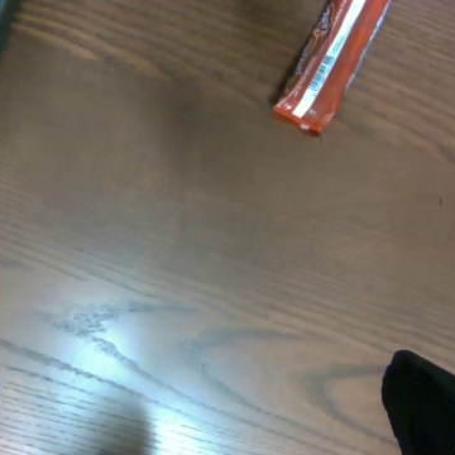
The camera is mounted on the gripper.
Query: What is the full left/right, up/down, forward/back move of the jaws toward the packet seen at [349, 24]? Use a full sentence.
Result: The three-part move needed to put the fingertips on the packet is 0.129 m to the right, 0.075 m up and 0.291 m forward.
